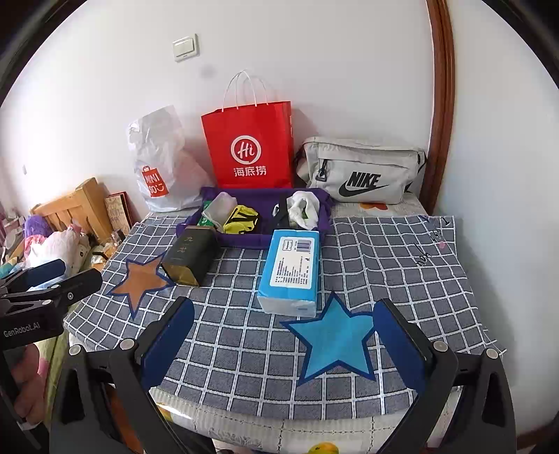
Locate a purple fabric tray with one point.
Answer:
[190, 220]

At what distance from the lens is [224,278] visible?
0.410m

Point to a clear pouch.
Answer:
(218, 206)

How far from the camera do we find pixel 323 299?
0.360 m

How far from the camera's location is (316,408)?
21.8cm

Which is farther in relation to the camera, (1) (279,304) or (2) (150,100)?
(2) (150,100)

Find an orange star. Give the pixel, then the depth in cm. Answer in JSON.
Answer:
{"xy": [140, 278], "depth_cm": 41.8}

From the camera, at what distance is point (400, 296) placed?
0.342m

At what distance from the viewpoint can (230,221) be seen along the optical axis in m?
0.509

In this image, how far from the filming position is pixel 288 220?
19.02 inches

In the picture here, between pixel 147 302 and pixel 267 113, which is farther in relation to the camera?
pixel 267 113

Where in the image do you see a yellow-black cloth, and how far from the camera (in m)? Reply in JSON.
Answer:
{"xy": [241, 218], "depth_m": 0.521}

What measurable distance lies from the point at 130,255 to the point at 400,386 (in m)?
0.661

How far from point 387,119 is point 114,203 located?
118.9 cm

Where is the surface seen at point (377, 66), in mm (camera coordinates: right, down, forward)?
(276, -509, 442)

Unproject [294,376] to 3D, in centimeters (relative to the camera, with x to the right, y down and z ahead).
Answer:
(1.5, 19.8, 26.2)

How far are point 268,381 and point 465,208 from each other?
661mm

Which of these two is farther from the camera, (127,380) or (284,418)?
(284,418)

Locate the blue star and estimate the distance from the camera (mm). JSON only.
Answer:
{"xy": [334, 341], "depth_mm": 296}

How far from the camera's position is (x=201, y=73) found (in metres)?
0.490

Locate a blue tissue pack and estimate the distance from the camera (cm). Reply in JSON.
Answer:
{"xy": [292, 271], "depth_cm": 34.3}

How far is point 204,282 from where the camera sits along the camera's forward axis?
40.7 cm

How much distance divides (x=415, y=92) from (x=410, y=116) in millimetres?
86
